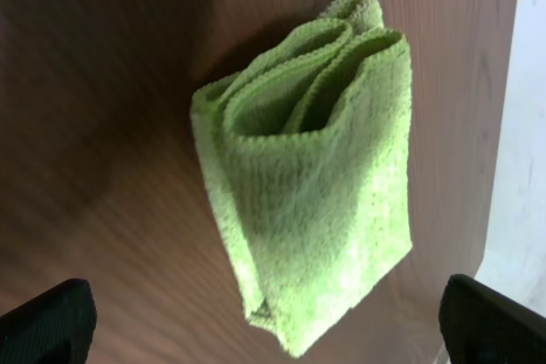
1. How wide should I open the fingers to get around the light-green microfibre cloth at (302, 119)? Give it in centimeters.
8.3 centimeters
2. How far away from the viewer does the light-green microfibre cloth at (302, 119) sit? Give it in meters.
0.125 meters
